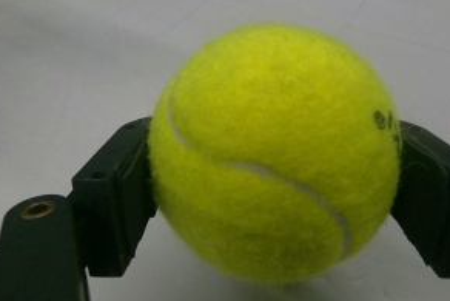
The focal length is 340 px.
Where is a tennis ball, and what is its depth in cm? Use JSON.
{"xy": [275, 136], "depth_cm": 5.2}
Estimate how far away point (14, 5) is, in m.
0.296
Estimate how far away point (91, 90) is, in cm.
21.3
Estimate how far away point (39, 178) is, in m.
0.168
